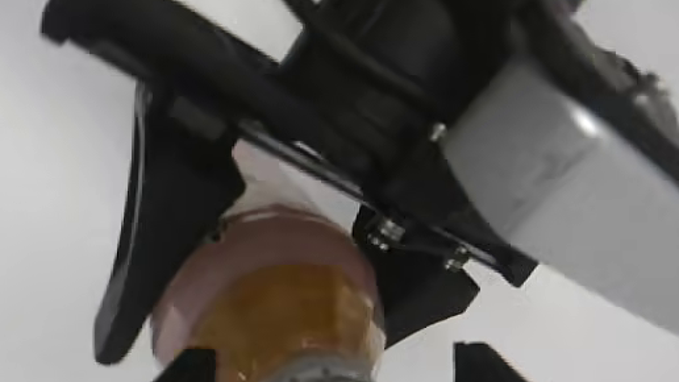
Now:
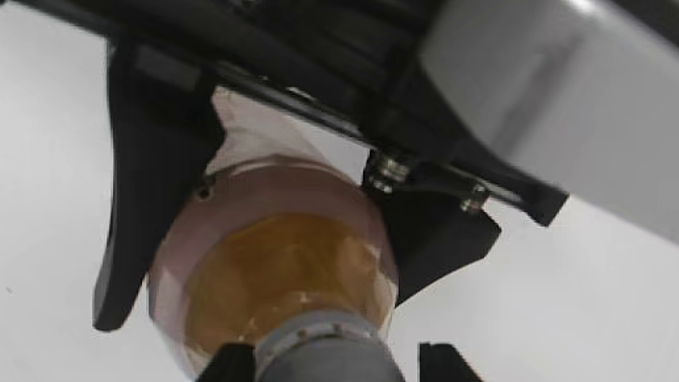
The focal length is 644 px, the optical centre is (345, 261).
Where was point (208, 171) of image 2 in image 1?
[222, 217]
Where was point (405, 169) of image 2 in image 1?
[402, 230]
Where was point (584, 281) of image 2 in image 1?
[536, 347]
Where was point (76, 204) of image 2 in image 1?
[61, 228]
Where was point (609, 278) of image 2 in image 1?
[558, 347]
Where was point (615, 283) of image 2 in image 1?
[563, 352]
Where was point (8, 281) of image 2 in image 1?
out of view
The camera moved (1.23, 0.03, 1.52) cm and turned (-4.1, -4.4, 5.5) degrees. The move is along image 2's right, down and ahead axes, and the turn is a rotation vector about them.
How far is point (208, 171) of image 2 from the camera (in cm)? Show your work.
In image 1: (222, 217)
Lens distortion: small
Corrected for the turn = (222, 217) rotated by (4.1, 4.4, -5.5) degrees = (266, 181)
Disparity in x = 266 - 208 = 58 px
Pixels from centre = 266 - 345 = -79 px
Depth = (focal length · move right - pixels from centre · move ahead) / disparity = (644 · 1.23 - (-79) · 1.52) / 58 = (792.12 - (-120.08)) / 58 = 912.2 / 58 = 15.7 cm
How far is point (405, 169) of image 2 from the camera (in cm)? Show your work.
In image 1: (402, 230)
Lens distortion: small
Corrected for the turn = (402, 230) rotated by (4.1, 4.4, -5.5) degrees = (447, 175)
Disparity in x = 447 - 405 = 42 px
Pixels from centre = 447 - 345 = 102 px
Depth = (focal length · move right - pixels from centre · move ahead) / disparity = (644 · 1.23 - 102 · 1.52) / 42 = (792.12 - 155.04) / 42 = 637.08 / 42 = 15.2 cm
